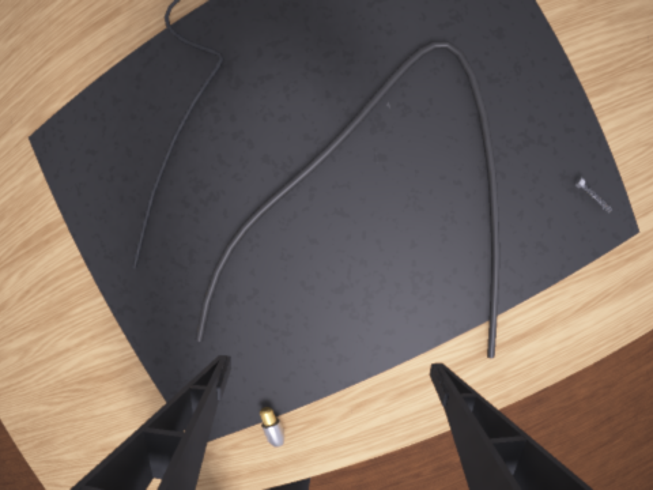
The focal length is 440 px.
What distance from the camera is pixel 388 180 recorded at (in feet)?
1.04

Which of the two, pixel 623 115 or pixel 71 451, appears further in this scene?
pixel 71 451

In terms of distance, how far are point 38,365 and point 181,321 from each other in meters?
0.18

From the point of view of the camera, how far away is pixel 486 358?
334mm

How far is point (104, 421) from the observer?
1.232ft

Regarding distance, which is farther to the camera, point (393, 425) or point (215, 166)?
point (393, 425)

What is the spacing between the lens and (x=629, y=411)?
129.6cm

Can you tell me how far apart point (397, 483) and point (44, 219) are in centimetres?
146.1

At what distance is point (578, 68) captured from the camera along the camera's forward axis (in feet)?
0.95

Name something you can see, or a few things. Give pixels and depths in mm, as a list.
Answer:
- bolt (592, 193): 301 mm
- plug (272, 428): 341 mm

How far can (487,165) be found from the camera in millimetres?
305

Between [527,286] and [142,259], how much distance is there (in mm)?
310

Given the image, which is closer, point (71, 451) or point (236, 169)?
point (236, 169)

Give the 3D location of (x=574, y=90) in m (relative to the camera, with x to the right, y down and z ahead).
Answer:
(0.194, -0.120, 0.294)

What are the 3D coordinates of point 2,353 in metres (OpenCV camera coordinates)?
(-0.346, 0.117, 0.376)

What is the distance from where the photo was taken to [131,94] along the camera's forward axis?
1.054ft

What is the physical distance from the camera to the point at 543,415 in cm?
132.1

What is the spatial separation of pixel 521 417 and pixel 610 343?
119.4 cm
